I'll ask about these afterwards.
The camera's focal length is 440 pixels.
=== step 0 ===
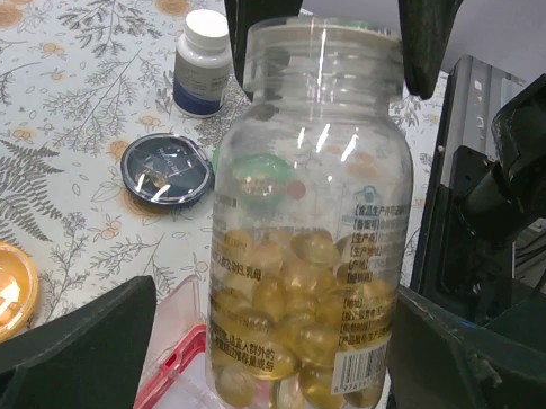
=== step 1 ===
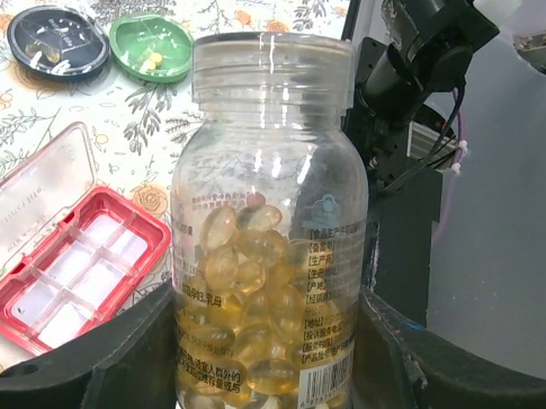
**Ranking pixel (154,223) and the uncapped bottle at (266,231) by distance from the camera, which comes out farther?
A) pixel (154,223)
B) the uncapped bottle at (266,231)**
A

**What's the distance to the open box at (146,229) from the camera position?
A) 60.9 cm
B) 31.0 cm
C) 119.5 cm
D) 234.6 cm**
B

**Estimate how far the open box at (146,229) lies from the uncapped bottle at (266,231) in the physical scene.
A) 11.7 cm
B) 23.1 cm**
B

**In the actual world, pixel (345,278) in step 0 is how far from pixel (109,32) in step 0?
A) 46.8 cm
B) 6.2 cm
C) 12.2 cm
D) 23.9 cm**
A

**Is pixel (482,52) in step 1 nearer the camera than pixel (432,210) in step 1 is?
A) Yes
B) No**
B

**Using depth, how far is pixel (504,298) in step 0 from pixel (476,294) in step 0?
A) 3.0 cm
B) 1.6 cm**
A

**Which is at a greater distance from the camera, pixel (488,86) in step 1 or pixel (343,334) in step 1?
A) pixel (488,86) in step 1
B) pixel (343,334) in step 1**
A

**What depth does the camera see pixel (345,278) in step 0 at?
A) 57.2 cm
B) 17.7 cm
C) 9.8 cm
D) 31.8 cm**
C

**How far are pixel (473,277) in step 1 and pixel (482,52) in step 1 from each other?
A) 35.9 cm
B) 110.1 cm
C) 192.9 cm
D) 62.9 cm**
A

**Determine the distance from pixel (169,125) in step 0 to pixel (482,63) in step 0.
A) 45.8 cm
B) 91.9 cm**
A

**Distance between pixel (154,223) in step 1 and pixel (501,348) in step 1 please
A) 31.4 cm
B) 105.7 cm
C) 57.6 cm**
A

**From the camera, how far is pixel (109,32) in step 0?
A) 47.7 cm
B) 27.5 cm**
A

